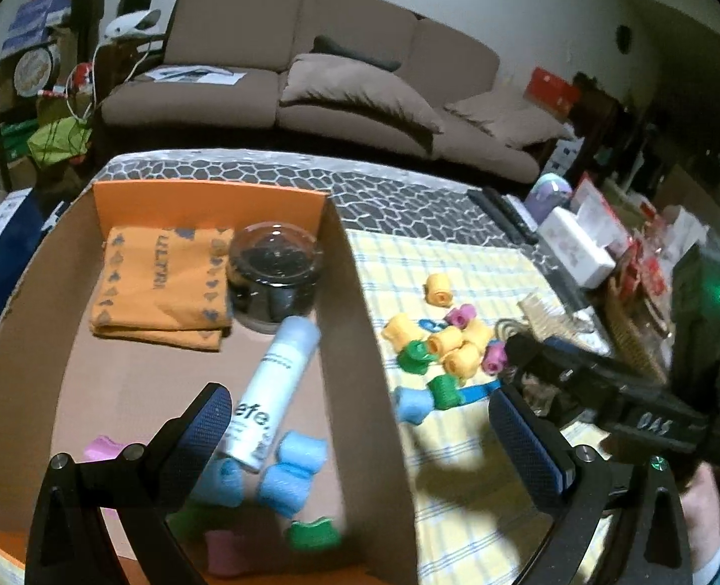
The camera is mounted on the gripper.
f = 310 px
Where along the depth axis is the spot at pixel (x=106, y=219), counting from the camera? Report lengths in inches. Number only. 8.6
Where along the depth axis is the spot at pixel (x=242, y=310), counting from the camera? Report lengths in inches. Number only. 9.8
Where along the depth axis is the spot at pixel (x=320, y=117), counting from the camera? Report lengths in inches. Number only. 33.2
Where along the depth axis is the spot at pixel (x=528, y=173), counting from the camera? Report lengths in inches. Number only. 49.4
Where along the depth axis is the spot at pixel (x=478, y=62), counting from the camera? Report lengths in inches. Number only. 52.3
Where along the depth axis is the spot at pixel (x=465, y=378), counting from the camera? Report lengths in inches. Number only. 11.3
